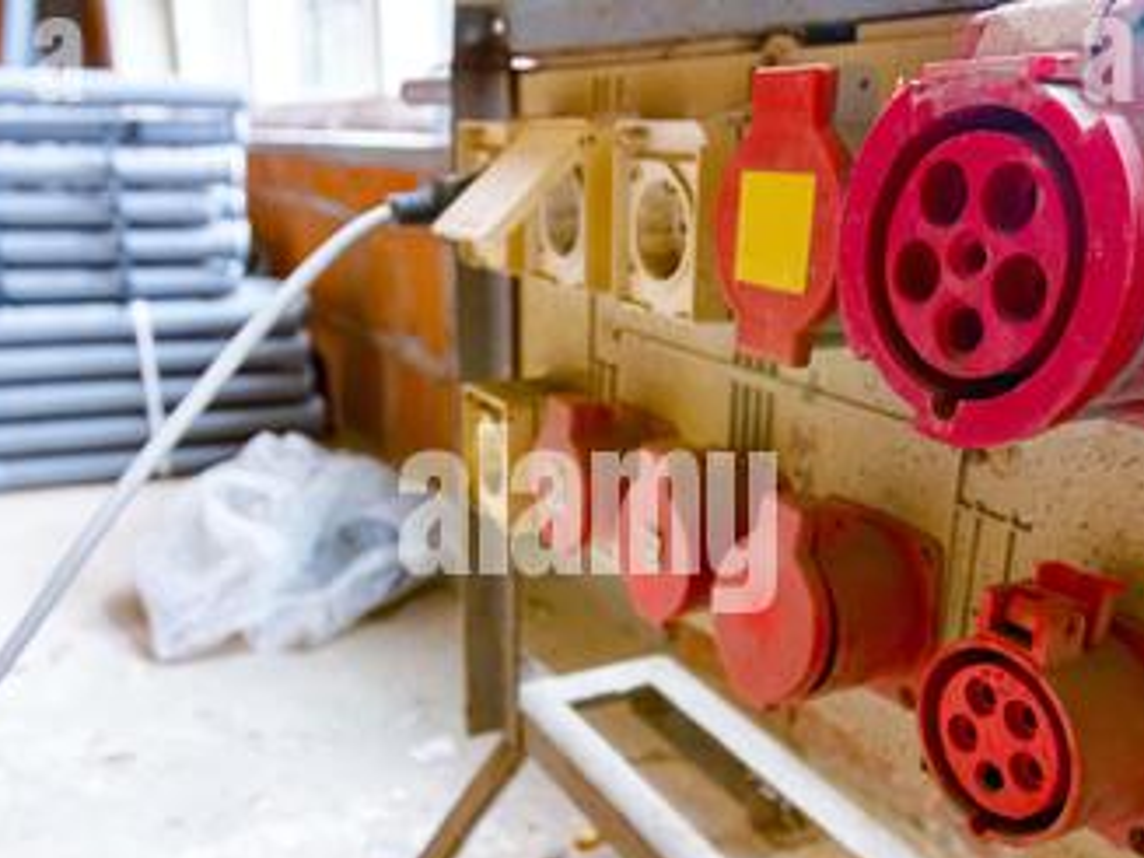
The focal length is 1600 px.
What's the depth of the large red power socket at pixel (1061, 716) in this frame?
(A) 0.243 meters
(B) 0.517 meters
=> (B) 0.517 meters
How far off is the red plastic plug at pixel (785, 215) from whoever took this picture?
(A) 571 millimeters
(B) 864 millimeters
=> (A) 571 millimeters
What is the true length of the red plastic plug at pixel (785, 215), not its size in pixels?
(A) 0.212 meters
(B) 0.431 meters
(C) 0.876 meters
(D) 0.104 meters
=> (D) 0.104 meters
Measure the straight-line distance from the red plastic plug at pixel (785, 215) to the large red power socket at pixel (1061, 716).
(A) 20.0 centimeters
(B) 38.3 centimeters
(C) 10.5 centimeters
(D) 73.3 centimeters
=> (A) 20.0 centimeters
